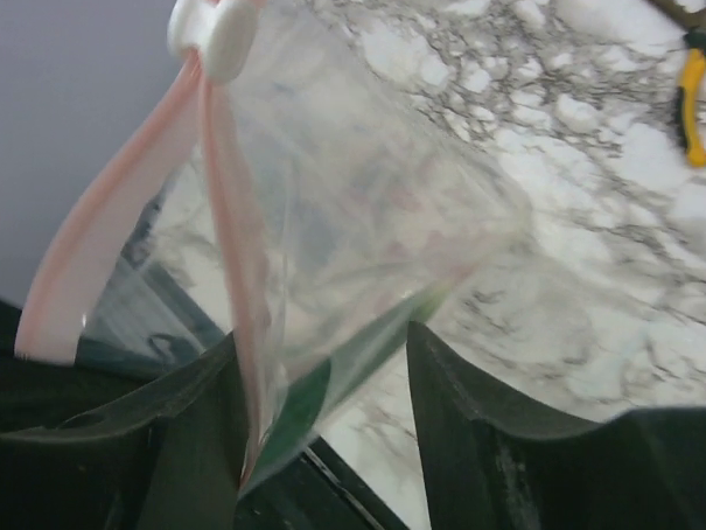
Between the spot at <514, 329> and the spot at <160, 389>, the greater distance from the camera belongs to the spot at <514, 329>.
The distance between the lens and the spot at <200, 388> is 92 millimeters.
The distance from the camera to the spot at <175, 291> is 574 millimeters.
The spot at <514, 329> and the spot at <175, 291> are 408 millimeters apart.
